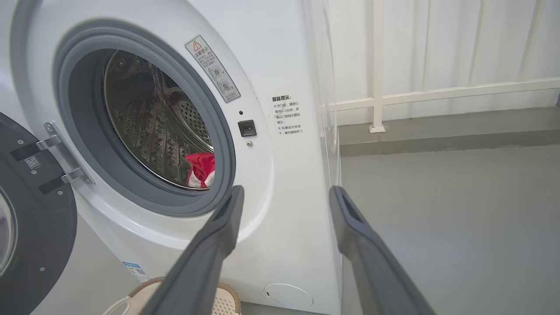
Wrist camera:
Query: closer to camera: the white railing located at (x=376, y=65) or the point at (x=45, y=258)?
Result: point at (x=45, y=258)
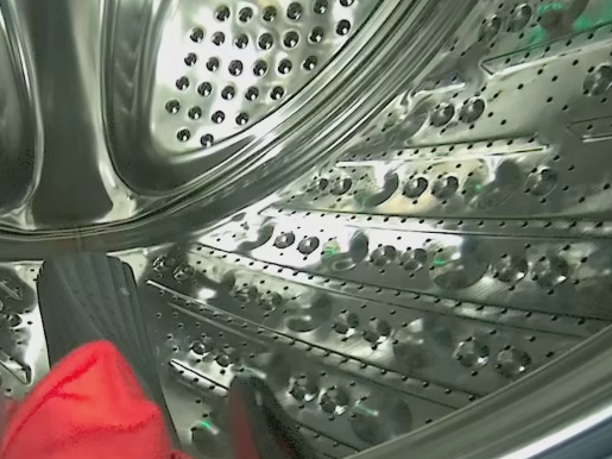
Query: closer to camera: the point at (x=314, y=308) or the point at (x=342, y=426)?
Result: point at (x=342, y=426)
